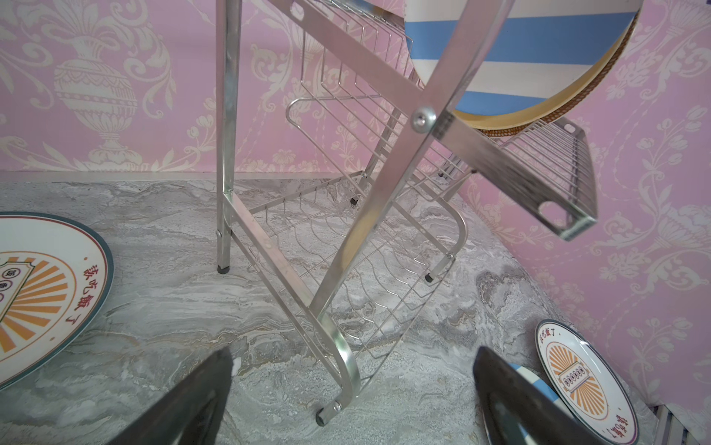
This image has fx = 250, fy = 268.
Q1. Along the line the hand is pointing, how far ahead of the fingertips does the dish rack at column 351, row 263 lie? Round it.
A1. 7 cm in the pointing direction.

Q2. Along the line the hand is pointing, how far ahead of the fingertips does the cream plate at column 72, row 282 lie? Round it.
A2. 16 cm in the pointing direction.

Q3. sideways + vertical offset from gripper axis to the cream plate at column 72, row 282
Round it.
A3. You'd move 32 cm left and 10 cm down.

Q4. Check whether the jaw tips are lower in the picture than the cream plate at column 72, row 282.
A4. Yes.

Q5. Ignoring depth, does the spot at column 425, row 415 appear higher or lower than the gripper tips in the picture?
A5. The spot at column 425, row 415 is lower in the picture.

